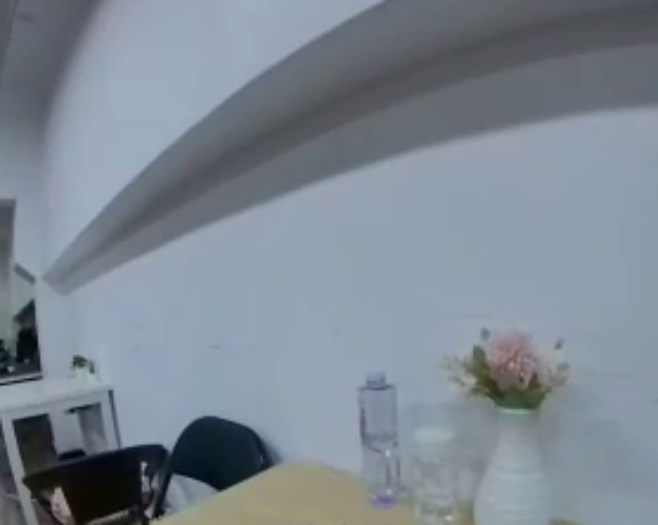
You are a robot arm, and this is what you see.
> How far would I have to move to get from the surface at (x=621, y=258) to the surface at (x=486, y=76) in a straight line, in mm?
338mm.
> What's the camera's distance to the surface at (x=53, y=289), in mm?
2398mm.
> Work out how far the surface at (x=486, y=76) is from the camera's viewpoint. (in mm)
534mm.
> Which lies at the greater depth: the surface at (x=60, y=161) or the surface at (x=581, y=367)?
The surface at (x=60, y=161).
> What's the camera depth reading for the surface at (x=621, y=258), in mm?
394mm.
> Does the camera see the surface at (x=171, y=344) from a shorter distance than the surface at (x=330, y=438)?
No.
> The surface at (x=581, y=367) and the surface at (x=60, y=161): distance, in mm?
2485mm.
